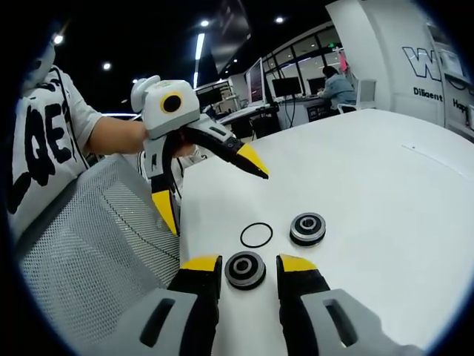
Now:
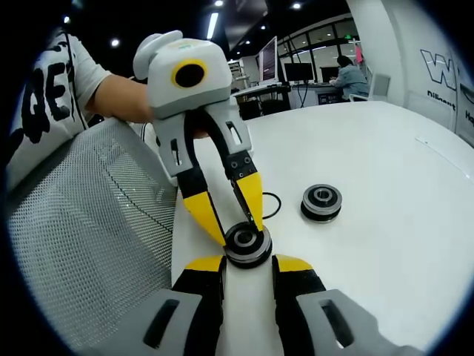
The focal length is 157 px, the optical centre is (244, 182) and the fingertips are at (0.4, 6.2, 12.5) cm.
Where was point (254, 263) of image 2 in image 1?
[251, 285]
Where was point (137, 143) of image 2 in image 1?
[137, 178]
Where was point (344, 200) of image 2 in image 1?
[328, 223]
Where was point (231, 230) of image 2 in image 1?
[230, 260]
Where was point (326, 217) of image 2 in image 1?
[314, 242]
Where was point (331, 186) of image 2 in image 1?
[315, 213]
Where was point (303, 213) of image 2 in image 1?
[292, 240]
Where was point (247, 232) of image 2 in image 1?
[244, 261]
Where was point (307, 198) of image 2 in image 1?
[294, 228]
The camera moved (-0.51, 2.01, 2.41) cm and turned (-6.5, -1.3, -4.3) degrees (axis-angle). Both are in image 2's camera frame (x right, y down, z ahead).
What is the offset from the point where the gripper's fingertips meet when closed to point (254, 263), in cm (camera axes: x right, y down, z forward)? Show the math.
Same point in image 1: (251, 285)
Lens distortion: too large to triangulate
Estimated depth: about 11.7 cm
Right of the camera: about 0.8 cm
Down from the camera: about 6.6 cm
Offset = (right, down, depth) - fingertips = (0.8, 6.6, 11.7) - (0.4, 6.2, 12.5) = (0.4, 0.4, -0.8) cm
Between the fingers? yes
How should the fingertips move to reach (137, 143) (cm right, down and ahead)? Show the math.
Same point in image 1: (137, 178)
Lens distortion: too large to triangulate
Estimated depth: about 23.0 cm
Right of the camera: about -19.4 cm
Down from the camera: about -7.1 cm
Offset = (right, down, depth) - fingertips = (-19.4, -7.1, 23.0) - (0.4, 6.2, 12.5) = (-19.8, -13.3, 10.5) cm
Between the fingers? no
